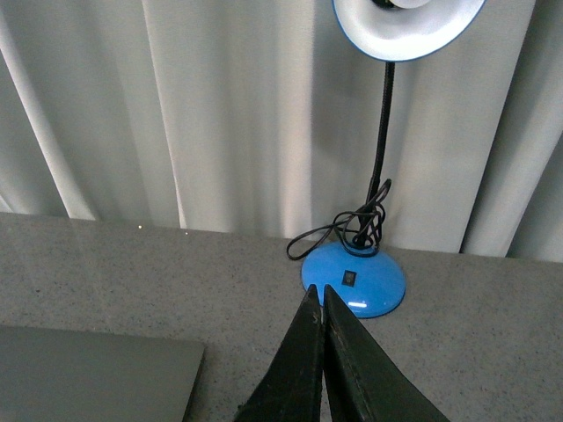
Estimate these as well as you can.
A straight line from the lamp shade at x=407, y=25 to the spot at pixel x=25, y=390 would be 47 centimeters long.
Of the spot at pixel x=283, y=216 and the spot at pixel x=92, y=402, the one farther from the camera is the spot at pixel x=283, y=216.
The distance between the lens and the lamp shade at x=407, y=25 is 28 centimeters.
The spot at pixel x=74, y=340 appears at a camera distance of 38 centimeters.
